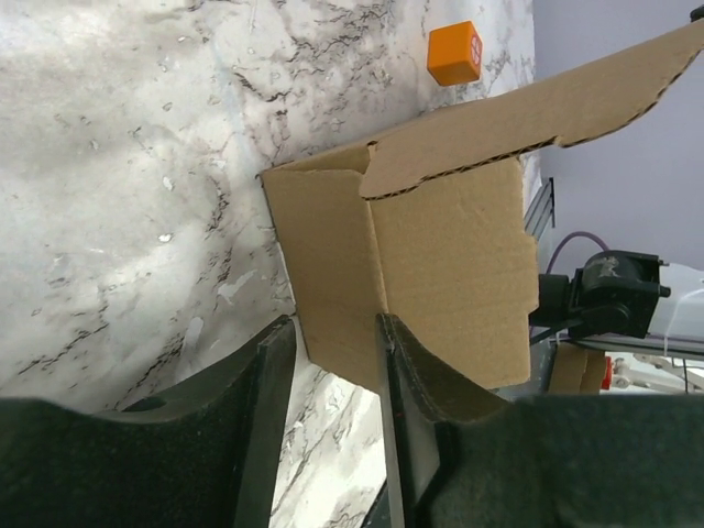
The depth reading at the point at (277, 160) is 178 mm.
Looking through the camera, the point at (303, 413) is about 200 mm away.
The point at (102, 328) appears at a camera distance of 121 mm.
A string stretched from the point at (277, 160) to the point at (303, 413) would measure 114 mm.
